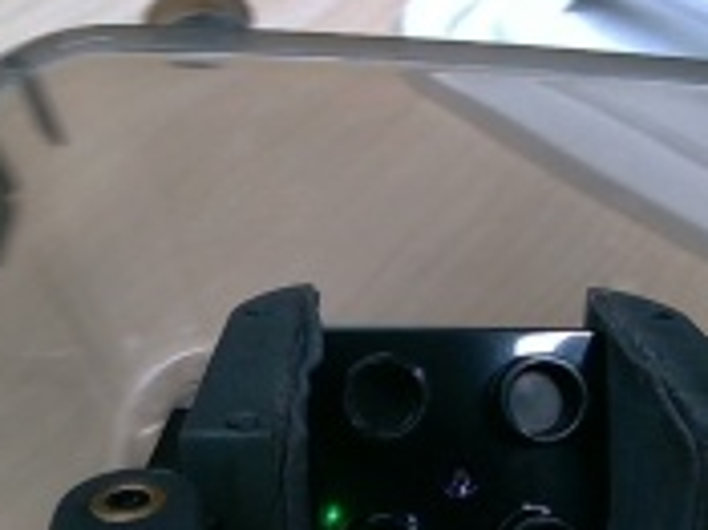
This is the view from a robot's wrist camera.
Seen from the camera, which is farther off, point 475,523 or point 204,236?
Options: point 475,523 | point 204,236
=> point 204,236
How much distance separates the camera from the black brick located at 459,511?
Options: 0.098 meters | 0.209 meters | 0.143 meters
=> 0.098 meters
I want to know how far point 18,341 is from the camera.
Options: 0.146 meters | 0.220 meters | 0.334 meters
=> 0.220 meters
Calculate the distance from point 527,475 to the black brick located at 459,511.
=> 0.009 meters.
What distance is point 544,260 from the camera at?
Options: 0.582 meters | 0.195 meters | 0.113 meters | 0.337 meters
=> 0.337 meters
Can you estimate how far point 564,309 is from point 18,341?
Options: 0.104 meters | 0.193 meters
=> 0.193 meters
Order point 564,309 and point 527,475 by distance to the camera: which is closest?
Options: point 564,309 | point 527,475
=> point 527,475
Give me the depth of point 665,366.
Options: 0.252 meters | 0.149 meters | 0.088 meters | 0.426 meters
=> 0.088 meters
